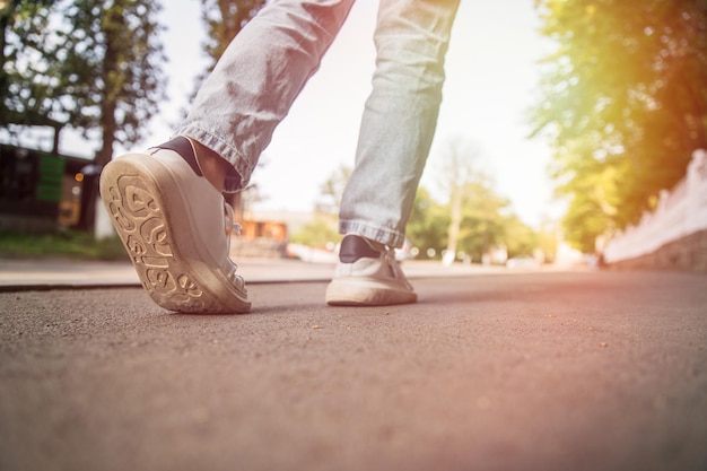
closer one (the sneaker seen at (175, 230), the spot at (364, 185)) - the sneaker seen at (175, 230)
the rolled jean hem seen at (220, 151) distance from the sneaker seen at (175, 230) - 13.1 cm
the rolled jean hem seen at (220, 151) z-depth - 100.0 cm
depth at the spot at (192, 301) - 100.3 cm
